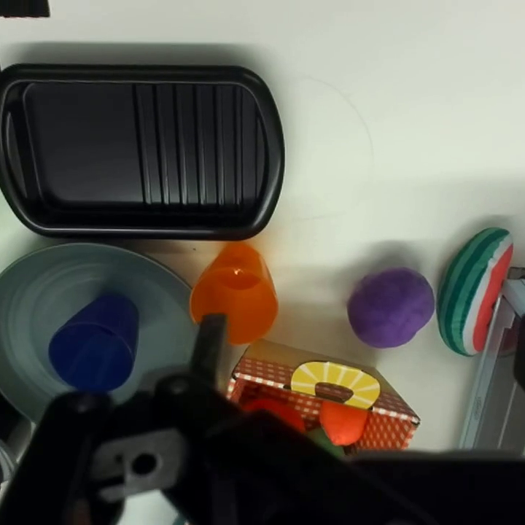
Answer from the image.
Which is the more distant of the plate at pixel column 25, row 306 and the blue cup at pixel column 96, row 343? the plate
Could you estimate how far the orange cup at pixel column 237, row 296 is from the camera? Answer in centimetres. around 52.6 cm
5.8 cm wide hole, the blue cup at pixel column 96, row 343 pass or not nope
